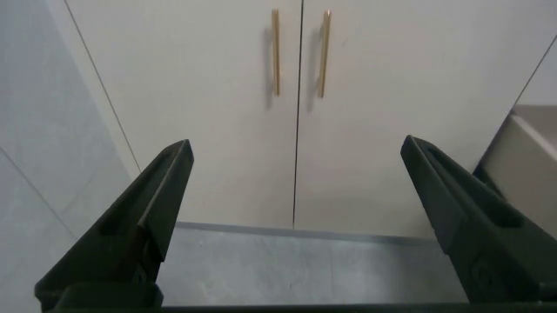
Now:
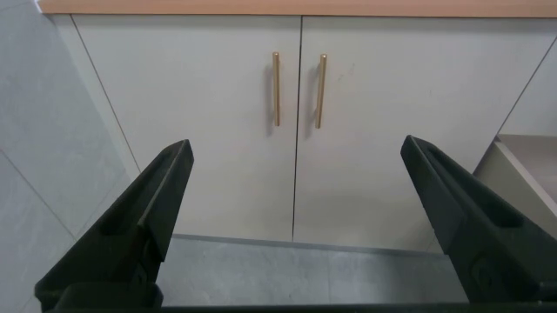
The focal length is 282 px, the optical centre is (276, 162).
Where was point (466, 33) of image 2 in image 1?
out of view
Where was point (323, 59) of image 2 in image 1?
[326, 17]
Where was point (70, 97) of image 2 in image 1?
[53, 65]
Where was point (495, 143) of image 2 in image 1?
[511, 116]
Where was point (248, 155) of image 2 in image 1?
[246, 131]
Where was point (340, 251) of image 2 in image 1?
[343, 240]
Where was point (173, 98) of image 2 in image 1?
[165, 68]
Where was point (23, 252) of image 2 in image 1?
out of view
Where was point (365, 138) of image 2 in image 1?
[372, 111]
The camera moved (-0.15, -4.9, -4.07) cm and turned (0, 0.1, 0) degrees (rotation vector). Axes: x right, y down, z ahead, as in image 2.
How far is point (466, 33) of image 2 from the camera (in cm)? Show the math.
In image 1: out of view, so can't triangulate
Depth ~ 42.6 cm
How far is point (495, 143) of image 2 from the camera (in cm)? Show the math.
In image 1: (511, 116)
Lens distortion: too large to triangulate
Depth ~ 56.1 cm
